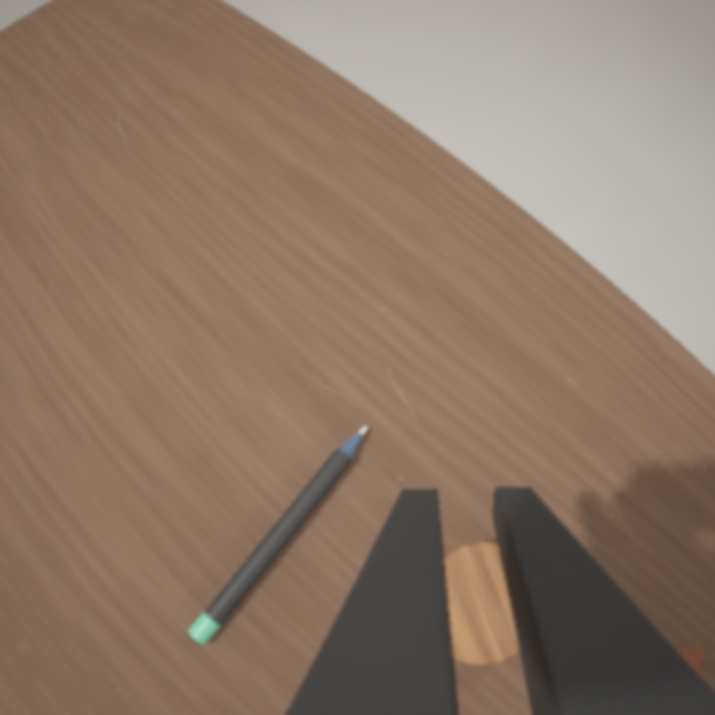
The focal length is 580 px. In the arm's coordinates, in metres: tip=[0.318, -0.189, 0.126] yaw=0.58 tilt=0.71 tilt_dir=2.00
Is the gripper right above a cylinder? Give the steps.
Cylinder: at (479, 605)
Spot straight below the gripper: (384, 555)
Error right in the picture: about 0.036 m
Error up in the picture: about -0.024 m
Picture right, in the arm's axes = (cos(yaw), sin(yaw)) = (cos(0.58), sin(0.58)) = (0.836, 0.548)
Picture up, in the arm's axes = (-sin(yaw), cos(yaw)) = (-0.548, 0.836)
Move = error right * picture right + error up * picture up = 0.036 * (0.836, 0.548) + (-0.024) * (-0.548, 0.836) = (0.043, 0.000) m
New position = tip + move = (0.318, -0.189) + (0.043, 0.000) = (0.361, -0.189) m
Length of the move = sqrt(0.043^2 + 0.000^2) = 0.043 m
Lined up (within 0.02 m)? 0.043 >= 0.02, so no
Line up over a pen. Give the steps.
Pen: at (274, 541)
Spot straight below the gripper: (384, 555)
Error right in the picture: about -0.049 m
Error up in the picture: about 0.003 m
Picture right, in the arm's axes = (cos(yaw), sin(yaw)) = (cos(0.58), sin(0.58)) = (0.836, 0.548)
Picture up, in the arm's axes = (-sin(yaw), cos(yaw)) = (-0.548, 0.836)
Move = error right * picture right + error up * picture up = -0.049 * (0.836, 0.548) + 0.003 * (-0.548, 0.836) = (-0.043, -0.024) m
New position = tip + move = (0.318, -0.189) + (-0.043, -0.024) = (0.275, -0.213) m
Length of the move = sqrt((-0.043)^2 + (-0.024)^2) = 0.049 m
Lined up already (within 0.02 m)? 0.049 >= 0.02, so no
